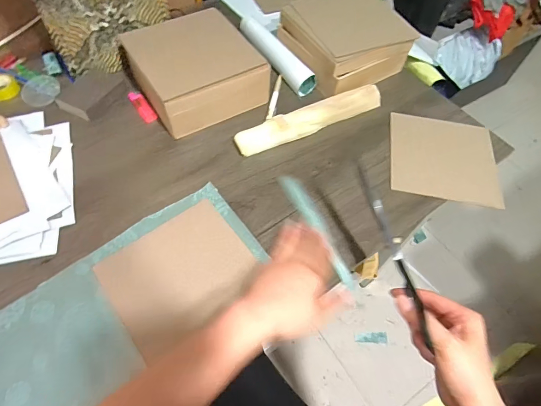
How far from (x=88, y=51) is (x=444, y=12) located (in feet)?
3.269

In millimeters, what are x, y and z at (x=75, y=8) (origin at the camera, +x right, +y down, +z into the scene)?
(-315, -313, 557)

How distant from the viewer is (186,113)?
21.93 inches

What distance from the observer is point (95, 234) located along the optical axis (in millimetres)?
489

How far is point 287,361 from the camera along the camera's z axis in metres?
1.062

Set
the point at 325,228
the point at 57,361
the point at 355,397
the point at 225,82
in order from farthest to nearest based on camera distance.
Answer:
the point at 355,397
the point at 225,82
the point at 325,228
the point at 57,361

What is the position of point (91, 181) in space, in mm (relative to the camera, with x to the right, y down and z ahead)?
(-277, -33, 534)

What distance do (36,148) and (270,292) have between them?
0.450 m

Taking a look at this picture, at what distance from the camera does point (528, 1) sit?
1185 millimetres

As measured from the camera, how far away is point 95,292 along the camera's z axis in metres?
0.437

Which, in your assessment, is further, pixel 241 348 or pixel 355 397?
pixel 355 397

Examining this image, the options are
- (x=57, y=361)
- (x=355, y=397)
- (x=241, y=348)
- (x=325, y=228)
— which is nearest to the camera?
(x=241, y=348)

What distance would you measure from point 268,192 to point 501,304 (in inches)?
53.68

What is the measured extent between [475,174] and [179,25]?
1.835ft

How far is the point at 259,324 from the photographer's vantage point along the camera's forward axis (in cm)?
35.8

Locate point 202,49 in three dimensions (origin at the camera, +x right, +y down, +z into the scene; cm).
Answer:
(-12.1, -27.6, 61.8)

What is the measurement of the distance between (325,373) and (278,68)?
0.888 metres

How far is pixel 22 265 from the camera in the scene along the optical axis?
1.488 feet

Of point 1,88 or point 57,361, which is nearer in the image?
point 57,361

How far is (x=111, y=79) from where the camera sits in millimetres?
625

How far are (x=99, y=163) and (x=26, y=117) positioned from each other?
162 millimetres

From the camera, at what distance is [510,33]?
145.4 centimetres
